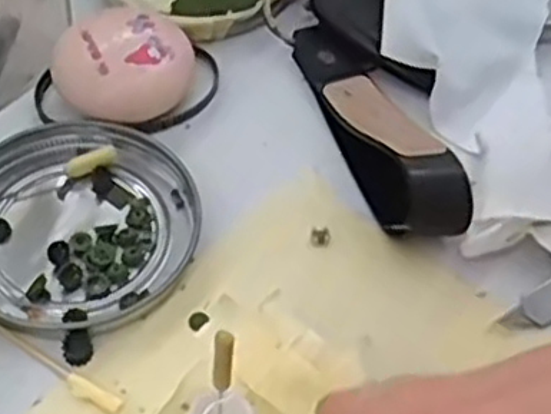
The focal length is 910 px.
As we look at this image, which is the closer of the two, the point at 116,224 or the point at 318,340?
the point at 318,340

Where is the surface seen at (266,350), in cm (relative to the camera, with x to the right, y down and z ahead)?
(-0.2, 3.6, 23.0)

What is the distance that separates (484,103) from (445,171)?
44mm

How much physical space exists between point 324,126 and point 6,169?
0.360ft

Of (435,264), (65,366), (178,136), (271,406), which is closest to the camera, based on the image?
(271,406)

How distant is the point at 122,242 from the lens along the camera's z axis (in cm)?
28.5

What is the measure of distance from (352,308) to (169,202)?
6.9cm

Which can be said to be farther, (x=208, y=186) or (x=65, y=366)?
(x=208, y=186)

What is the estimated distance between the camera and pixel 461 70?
32.0 cm

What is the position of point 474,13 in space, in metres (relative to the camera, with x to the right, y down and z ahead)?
(0.072, -0.071, 0.340)

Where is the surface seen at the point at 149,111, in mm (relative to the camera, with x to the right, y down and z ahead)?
(-43, -33, 307)

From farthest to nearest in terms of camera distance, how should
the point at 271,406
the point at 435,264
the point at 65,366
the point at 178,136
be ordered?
1. the point at 178,136
2. the point at 435,264
3. the point at 65,366
4. the point at 271,406

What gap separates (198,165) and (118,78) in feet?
0.13

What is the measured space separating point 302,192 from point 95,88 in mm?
78

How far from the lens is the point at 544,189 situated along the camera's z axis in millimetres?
288

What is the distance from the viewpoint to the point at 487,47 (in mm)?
333

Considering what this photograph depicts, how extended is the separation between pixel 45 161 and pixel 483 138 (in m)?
0.14

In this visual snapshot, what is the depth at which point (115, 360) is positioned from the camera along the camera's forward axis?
26.1 centimetres

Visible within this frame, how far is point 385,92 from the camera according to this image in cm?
32.3

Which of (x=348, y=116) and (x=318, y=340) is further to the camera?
(x=348, y=116)

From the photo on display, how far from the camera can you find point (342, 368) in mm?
227

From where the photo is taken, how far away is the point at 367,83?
0.32 m

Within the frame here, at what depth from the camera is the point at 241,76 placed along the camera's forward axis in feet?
1.10
